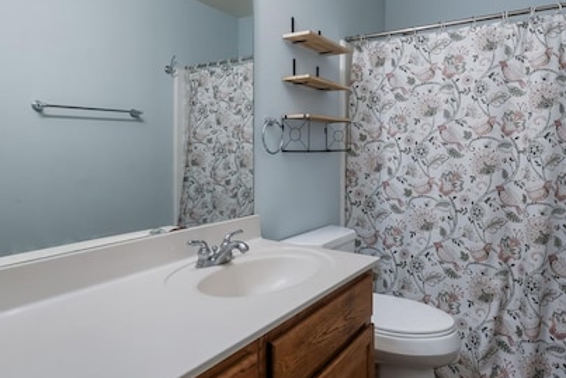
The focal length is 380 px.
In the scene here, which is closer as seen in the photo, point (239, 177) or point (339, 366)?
point (339, 366)

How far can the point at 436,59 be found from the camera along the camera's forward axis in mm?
1860

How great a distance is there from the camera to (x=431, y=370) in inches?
62.7

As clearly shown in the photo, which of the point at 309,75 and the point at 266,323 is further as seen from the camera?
the point at 309,75

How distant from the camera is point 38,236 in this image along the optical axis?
3.40 ft

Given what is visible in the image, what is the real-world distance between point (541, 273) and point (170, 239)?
1591 mm

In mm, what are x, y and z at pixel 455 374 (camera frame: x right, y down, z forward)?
(847, 893, 1889)

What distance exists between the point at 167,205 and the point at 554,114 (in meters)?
1.66

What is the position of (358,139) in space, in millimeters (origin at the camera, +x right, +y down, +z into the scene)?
(444, -289, 2171)

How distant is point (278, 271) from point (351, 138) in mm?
1071

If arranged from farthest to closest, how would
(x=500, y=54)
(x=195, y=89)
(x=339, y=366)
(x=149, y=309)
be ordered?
(x=500, y=54), (x=195, y=89), (x=339, y=366), (x=149, y=309)

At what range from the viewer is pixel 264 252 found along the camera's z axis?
144cm

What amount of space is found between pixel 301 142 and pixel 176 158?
708 millimetres

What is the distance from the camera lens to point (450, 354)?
1.51 meters

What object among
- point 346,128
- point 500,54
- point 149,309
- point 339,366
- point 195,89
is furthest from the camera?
point 346,128

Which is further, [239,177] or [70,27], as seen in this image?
[239,177]

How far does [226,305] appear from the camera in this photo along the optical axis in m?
0.93

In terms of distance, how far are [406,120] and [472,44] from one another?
1.59ft

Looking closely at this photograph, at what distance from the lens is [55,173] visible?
3.47ft

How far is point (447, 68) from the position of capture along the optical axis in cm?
183

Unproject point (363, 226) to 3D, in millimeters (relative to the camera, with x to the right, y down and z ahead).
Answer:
(465, 209, 2187)

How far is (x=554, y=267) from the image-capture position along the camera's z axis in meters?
1.68

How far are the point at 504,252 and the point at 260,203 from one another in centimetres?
117
